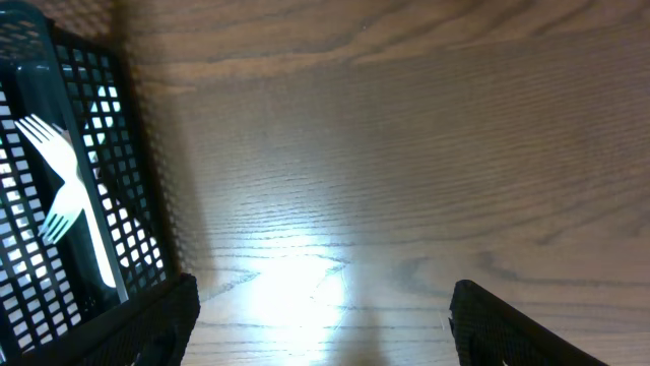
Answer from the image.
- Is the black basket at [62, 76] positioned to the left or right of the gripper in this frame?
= left
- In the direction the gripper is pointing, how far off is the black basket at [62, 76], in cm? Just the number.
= 15.0
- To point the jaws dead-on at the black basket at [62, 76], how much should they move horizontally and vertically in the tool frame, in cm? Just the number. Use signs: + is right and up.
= (-17.1, 4.5)
